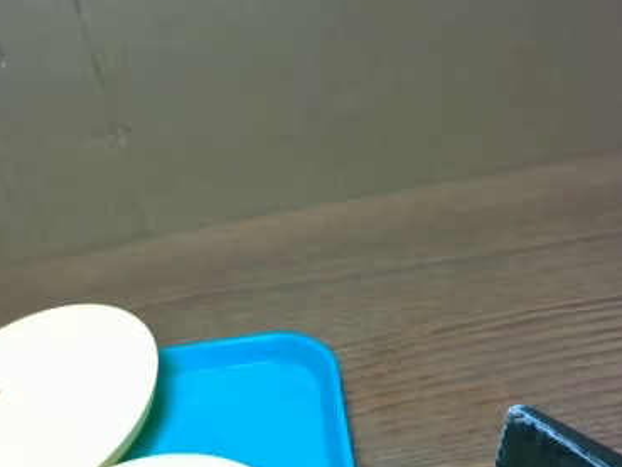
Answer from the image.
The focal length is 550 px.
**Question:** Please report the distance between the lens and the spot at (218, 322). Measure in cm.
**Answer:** 45.0

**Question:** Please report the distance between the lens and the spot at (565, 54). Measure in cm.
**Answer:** 58.6

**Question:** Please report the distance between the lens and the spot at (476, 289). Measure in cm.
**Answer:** 43.9

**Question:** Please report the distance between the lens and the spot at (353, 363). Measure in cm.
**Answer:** 38.3

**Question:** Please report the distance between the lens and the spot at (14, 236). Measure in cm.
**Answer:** 62.2

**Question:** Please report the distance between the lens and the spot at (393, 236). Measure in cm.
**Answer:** 53.3

